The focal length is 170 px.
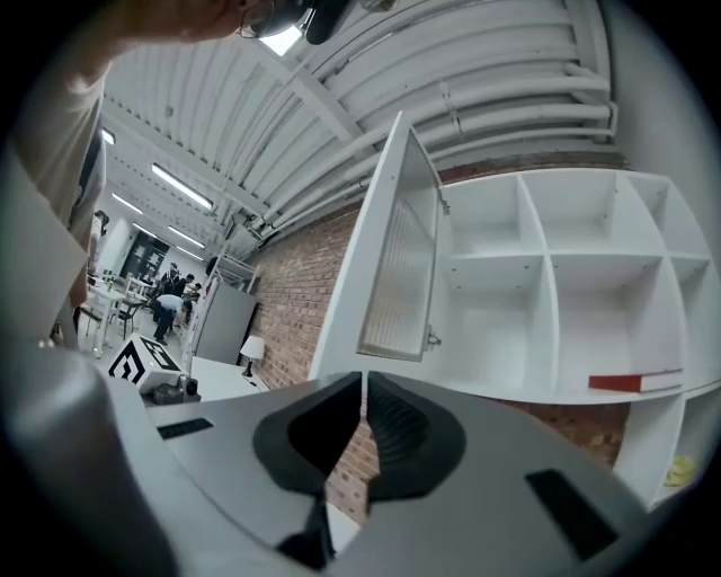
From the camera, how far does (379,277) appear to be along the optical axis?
0.718 ft

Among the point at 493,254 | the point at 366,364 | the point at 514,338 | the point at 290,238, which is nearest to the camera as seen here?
the point at 366,364

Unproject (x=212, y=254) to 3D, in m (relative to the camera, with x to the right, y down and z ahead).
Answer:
(-4.209, -0.970, 3.772)

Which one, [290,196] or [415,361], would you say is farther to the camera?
[290,196]

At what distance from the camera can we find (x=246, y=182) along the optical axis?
191.4 centimetres

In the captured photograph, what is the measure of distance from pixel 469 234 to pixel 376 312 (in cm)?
65.8

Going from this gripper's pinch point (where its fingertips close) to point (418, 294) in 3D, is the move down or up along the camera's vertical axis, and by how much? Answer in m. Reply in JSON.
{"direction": "up", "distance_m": 0.042}

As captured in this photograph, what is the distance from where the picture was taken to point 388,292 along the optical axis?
23.6 centimetres

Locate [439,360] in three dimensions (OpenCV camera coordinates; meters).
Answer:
(0.221, 0.206, 0.448)

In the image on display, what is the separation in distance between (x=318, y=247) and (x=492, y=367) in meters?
1.530

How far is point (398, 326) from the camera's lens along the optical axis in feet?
0.838

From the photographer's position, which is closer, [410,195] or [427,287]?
[410,195]

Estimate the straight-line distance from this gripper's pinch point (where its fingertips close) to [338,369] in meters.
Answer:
0.066

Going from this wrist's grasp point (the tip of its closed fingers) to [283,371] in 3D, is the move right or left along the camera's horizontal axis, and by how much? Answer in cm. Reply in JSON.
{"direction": "left", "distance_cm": 59.8}

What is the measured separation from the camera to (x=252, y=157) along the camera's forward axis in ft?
4.879

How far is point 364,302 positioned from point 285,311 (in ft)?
4.752

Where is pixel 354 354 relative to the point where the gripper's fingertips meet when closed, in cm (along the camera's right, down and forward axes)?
(-0.3, 2.0, 7.5)

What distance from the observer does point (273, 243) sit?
8.679ft

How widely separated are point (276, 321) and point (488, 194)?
173.9cm

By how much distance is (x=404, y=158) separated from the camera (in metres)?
0.298

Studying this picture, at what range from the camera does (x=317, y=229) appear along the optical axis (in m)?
1.749

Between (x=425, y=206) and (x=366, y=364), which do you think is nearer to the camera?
(x=366, y=364)

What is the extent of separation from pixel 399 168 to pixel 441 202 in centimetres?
29.1

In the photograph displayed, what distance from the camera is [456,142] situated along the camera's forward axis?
2.580ft

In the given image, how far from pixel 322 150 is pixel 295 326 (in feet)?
5.434

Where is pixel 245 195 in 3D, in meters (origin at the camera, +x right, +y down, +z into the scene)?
(-1.795, -1.417, 2.082)

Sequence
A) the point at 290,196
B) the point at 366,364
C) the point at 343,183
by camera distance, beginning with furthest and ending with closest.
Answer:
the point at 290,196 > the point at 343,183 > the point at 366,364
